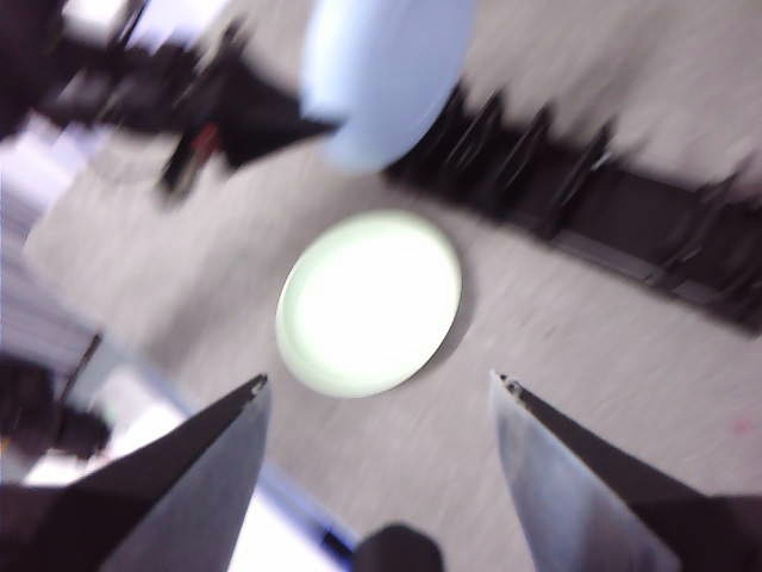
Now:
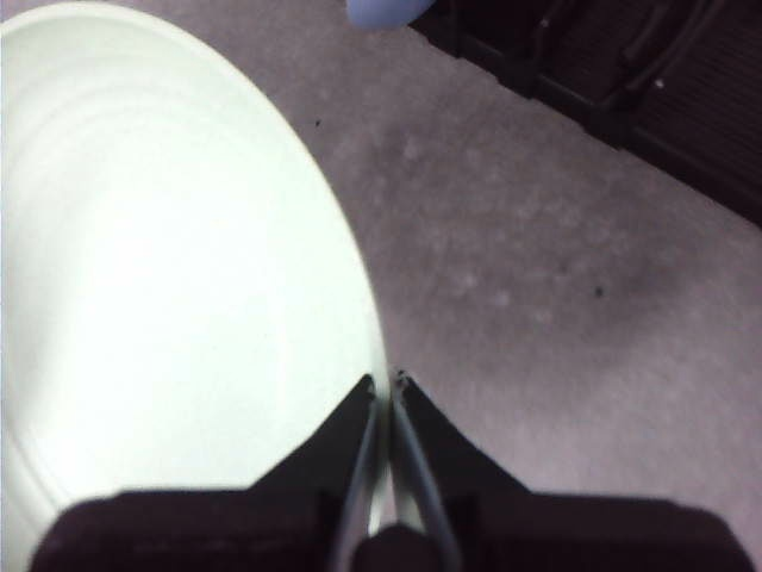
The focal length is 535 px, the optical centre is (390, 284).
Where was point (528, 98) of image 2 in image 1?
[499, 228]
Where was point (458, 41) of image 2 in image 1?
[457, 200]
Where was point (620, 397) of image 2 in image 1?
[569, 398]
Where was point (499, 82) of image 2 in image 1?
[482, 221]
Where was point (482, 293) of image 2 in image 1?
[476, 340]
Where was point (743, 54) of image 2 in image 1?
[618, 198]
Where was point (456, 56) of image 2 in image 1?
[457, 209]
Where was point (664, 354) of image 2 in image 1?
[594, 368]
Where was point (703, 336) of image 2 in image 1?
[616, 355]
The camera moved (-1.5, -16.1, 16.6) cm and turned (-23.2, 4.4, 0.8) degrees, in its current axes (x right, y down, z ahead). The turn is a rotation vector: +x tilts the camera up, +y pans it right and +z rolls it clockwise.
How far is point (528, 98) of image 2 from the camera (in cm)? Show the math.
Same point in image 1: (499, 228)
Lens distortion: small
With the camera's turn undone = (499, 228) rotated by (23.2, -4.4, -0.8) degrees = (466, -14)
Shift in y = -14 - 98 = -112 px
Pixels from centre = -14 - 284 = -298 px
Depth = (focal length * move down - pixels from centre * move ahead) / shift = (535 * (-16.1) - (-298) * 16.6) / (-112) = (-8613.5 - (-4946.8)) / (-112) = -3666.7 / (-112) = 32.7 cm
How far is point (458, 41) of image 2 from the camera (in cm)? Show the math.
Same point in image 1: (457, 200)
Lens distortion: small
With the camera's turn undone = (457, 200) rotated by (23.2, -4.4, -0.8) degrees = (420, -51)
Shift in y = -51 - 41 = -92 px
Pixels from centre = -51 - 284 = -335 px
Depth = (focal length * move down - pixels from centre * move ahead) / shift = (535 * (-16.1) - (-335) * 16.6) / (-92) = (-8613.5 - (-5561)) / (-92) = -3052.5 / (-92) = 33.2 cm
